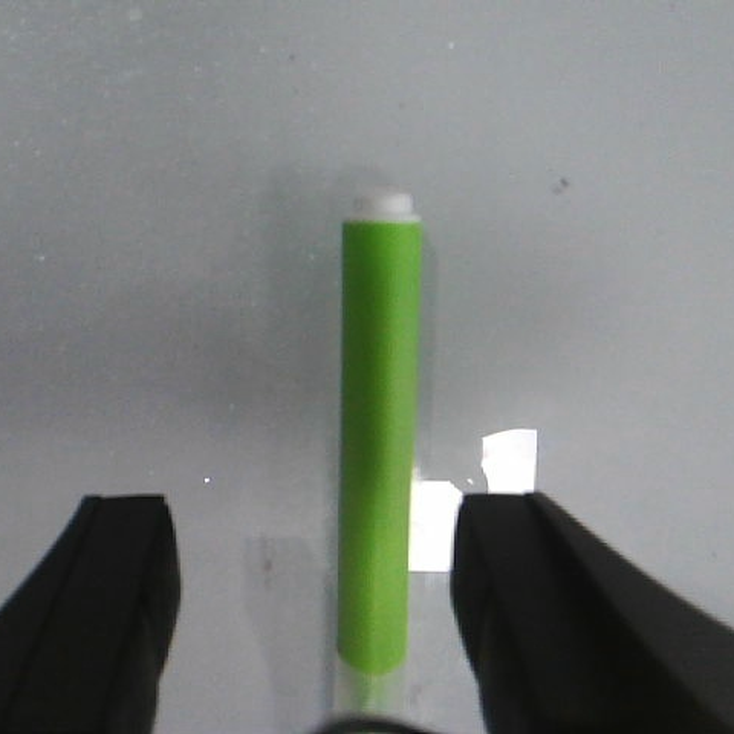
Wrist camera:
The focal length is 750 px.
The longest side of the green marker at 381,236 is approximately 11 cm.
